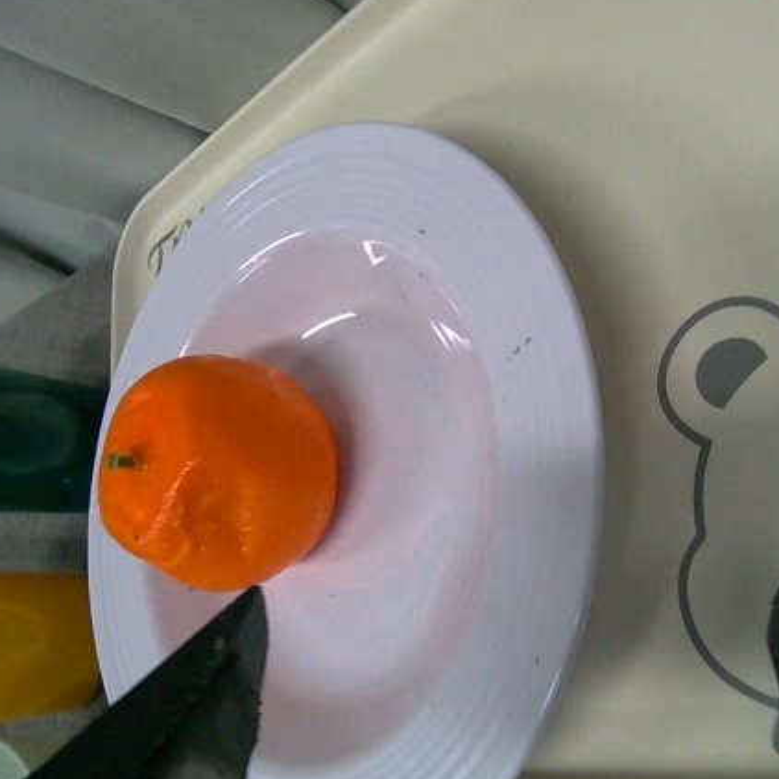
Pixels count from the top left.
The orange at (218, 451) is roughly 7.0 cm across.
